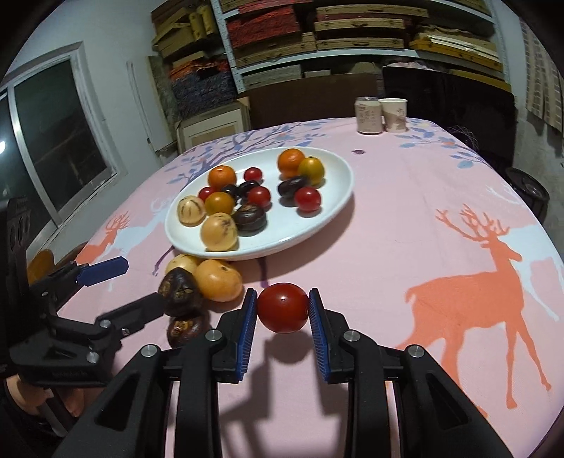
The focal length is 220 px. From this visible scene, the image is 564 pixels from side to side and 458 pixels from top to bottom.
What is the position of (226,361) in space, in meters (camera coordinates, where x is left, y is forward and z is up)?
(0.020, 0.065, -0.042)

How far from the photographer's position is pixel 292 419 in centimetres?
10.6

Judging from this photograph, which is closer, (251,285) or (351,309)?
(351,309)

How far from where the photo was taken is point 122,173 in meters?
1.132

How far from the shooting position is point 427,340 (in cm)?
12.1

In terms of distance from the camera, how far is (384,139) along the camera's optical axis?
1.360 ft

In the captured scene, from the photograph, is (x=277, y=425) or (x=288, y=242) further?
(x=288, y=242)

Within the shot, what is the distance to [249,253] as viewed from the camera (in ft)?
0.600

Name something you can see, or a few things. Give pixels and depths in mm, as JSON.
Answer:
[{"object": "red tomato", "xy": [283, 307], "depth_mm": 111}]

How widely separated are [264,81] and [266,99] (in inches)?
5.79

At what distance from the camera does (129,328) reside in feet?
0.325

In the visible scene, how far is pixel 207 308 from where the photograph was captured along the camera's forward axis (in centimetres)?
18.8

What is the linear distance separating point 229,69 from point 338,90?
810mm

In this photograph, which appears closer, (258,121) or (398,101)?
(398,101)

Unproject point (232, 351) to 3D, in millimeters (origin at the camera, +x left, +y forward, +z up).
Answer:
(19, 70, -41)

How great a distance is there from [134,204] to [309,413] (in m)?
0.529

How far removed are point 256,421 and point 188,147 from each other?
175.6cm

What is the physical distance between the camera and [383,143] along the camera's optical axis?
15.69 inches
